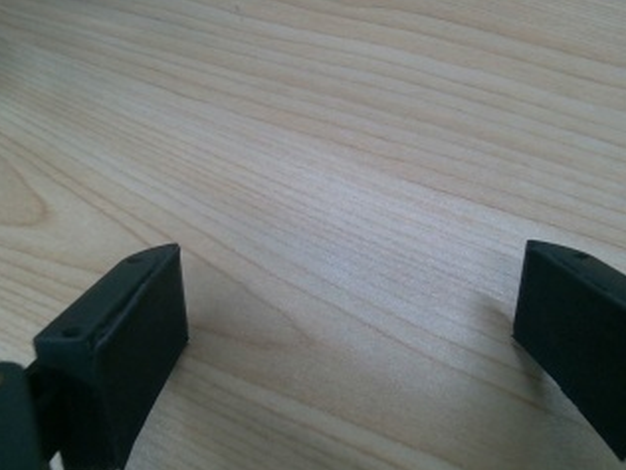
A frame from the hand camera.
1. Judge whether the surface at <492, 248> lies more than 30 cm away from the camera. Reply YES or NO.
NO
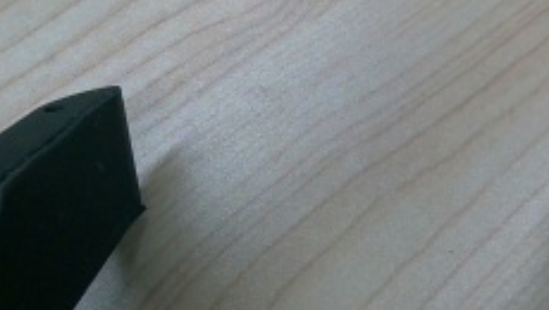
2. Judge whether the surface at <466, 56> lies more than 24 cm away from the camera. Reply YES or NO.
NO
